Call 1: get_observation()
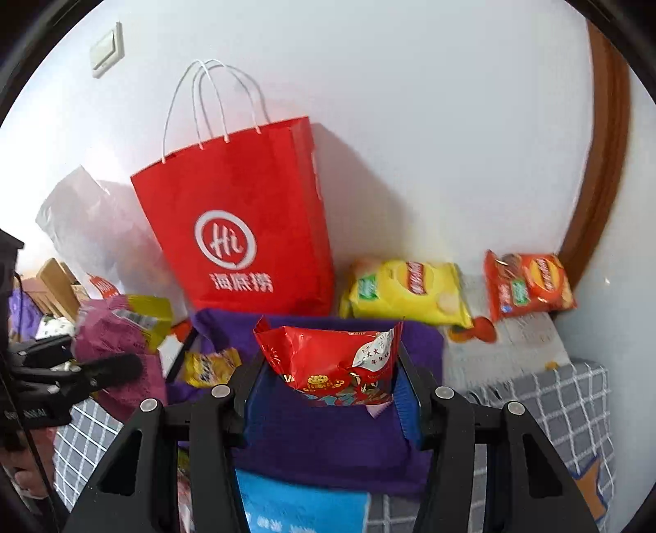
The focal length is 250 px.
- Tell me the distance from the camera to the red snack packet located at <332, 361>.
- 8.9 centimetres
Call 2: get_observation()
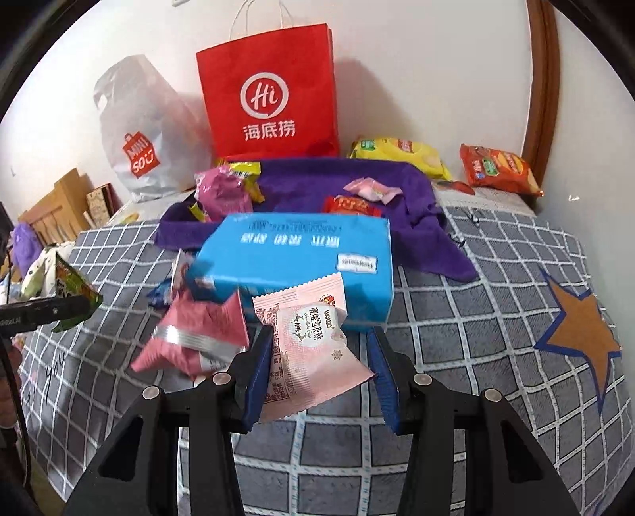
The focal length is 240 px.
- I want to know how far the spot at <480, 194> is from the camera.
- 37.9 centimetres
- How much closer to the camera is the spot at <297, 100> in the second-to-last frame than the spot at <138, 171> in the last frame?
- 11.6 centimetres
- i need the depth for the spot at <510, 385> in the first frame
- 24.9 centimetres
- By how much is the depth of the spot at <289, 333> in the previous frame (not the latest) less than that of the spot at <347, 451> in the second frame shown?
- 3.0 centimetres
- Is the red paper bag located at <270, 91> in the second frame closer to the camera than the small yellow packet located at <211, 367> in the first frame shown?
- No
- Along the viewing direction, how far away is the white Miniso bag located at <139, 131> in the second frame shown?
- 31.7 centimetres
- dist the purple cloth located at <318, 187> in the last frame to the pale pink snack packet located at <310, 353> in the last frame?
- 32.2 centimetres
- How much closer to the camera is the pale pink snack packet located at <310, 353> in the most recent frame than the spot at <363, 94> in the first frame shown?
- 15.2 centimetres
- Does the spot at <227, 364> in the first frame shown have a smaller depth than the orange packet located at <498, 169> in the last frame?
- Yes
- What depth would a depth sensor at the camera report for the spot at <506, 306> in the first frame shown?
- 33.4 centimetres
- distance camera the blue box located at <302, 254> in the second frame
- 17.8 centimetres
